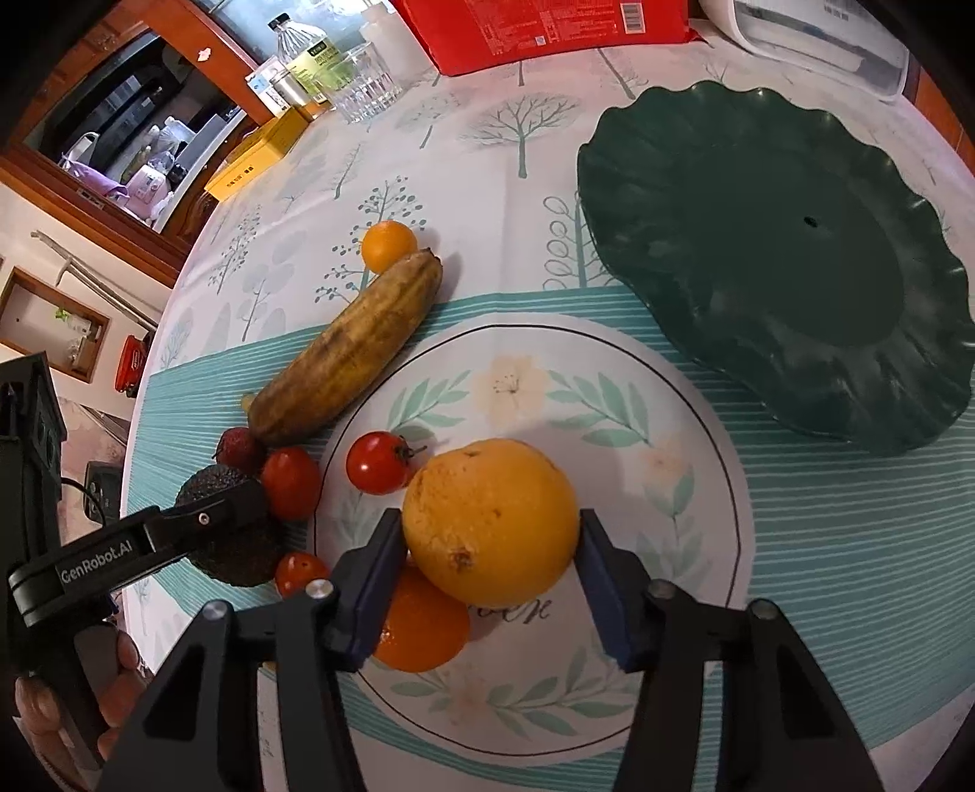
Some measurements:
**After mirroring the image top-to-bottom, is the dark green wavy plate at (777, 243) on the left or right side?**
Right.

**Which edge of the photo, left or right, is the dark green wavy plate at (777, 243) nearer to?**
Right.

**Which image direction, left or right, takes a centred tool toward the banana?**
Left.

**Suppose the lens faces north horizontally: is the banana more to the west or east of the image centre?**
West.

